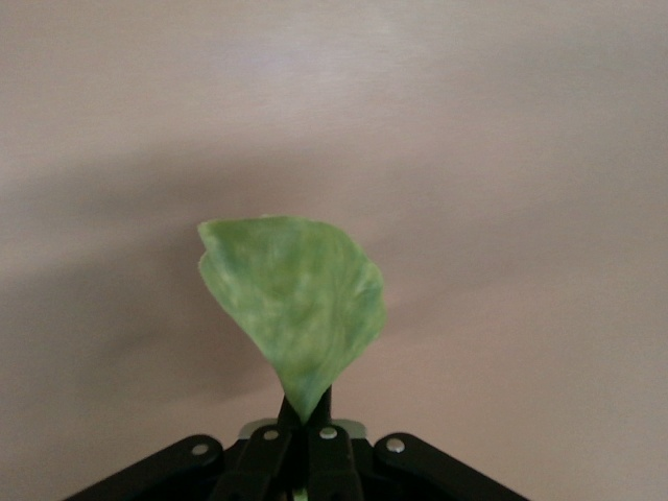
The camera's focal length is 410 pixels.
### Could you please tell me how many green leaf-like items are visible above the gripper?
There is one green leaf-like item above the gripper.

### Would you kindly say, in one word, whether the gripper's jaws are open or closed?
Closed

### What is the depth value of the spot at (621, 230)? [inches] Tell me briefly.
Maybe 9.9in.

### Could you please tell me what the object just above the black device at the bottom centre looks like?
A green leaf

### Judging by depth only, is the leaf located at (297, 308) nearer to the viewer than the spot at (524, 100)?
yes

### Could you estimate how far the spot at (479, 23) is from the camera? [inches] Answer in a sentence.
I'd estimate 7.9in.

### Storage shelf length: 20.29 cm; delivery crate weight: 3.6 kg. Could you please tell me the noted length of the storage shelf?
The noted length of the storage shelf is 20.29 cm.

